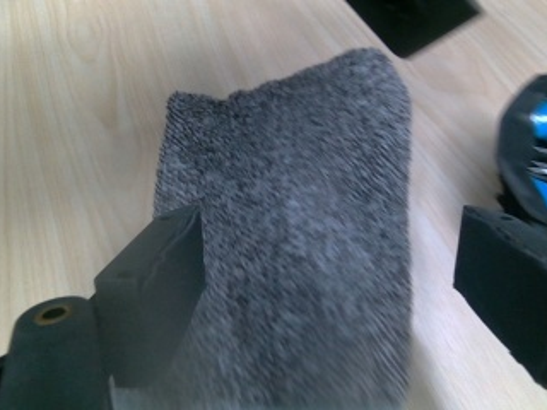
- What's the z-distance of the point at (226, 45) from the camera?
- I'd estimate 22.3cm.
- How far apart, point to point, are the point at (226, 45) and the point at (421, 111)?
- About 12.0cm.
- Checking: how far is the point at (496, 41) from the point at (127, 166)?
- About 20.8cm, straight-line.
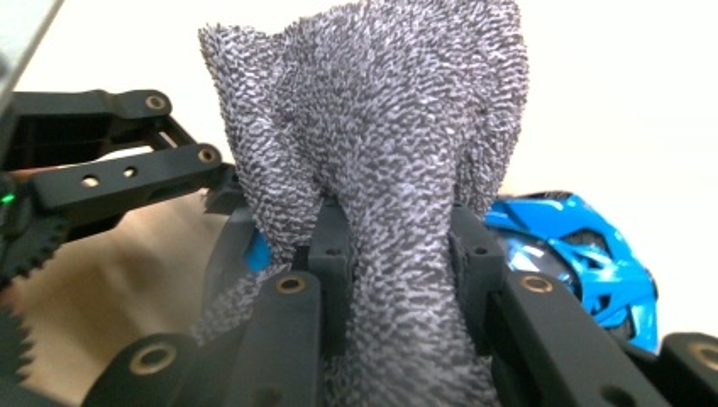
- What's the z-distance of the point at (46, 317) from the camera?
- I'd estimate 14.3cm.
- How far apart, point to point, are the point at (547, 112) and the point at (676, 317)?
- About 9.7cm.
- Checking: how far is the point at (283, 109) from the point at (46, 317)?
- About 13.5cm, straight-line.
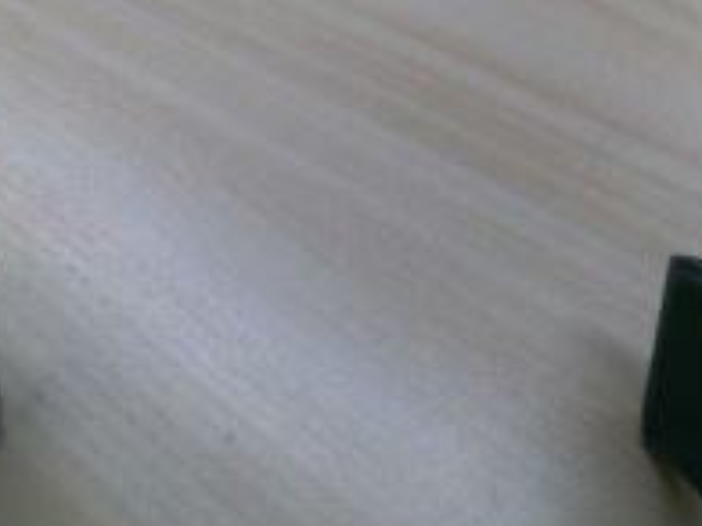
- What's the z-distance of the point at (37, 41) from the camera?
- I'd estimate 12.5cm.
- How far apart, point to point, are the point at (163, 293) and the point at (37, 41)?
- About 5.3cm.
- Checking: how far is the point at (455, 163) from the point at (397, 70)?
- About 2.0cm, straight-line.
